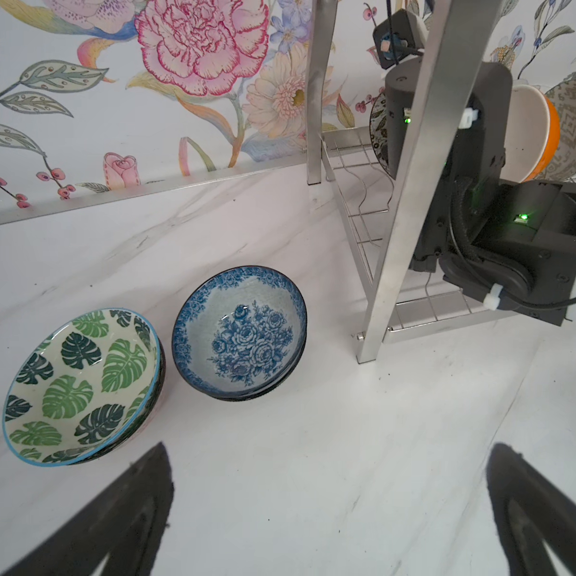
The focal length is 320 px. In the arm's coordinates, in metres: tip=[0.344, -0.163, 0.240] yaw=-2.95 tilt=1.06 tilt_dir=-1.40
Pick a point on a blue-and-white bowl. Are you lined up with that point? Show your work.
Blue-and-white bowl: at (240, 331)
Going straight down, the gripper lands at: (322, 494)
Error right in the image ≈ -0.084 m
Error up in the image ≈ 0.130 m
Image right, in the arm's axes = (cos(yaw), sin(yaw)) = (cos(-2.95), sin(-2.95)) = (-0.982, -0.190)
Image up, in the arm's axes = (-sin(yaw), cos(yaw)) = (0.190, -0.982)
Move = error right * image right + error up * image up = -0.084 * (-0.982, -0.190) + 0.130 * (0.190, -0.982) = (0.107, -0.112) m
Goal = tip + move = (0.344, -0.163) + (0.107, -0.112) = (0.451, -0.275) m
Length of the move = sqrt(0.107^2 + (-0.112)^2) = 0.155 m
Lined up (within 0.02 m)? 0.155 >= 0.02, so no
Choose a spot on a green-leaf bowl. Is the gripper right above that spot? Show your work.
Green-leaf bowl: at (83, 387)
Going straight down, the gripper lands at: (322, 494)
Error right in the image ≈ -0.223 m
Error up in the image ≈ 0.080 m
Image right, in the arm's axes = (cos(yaw), sin(yaw)) = (cos(-2.95), sin(-2.95)) = (-0.982, -0.190)
Image up, in the arm's axes = (-sin(yaw), cos(yaw)) = (0.190, -0.982)
Move = error right * image right + error up * image up = -0.223 * (-0.982, -0.190) + 0.080 * (0.190, -0.982) = (0.234, -0.036) m
Goal = tip + move = (0.344, -0.163) + (0.234, -0.036) = (0.578, -0.199) m
Length of the move = sqrt(0.234^2 + (-0.036)^2) = 0.237 m
Lined up (within 0.02 m)? 0.237 >= 0.02, so no
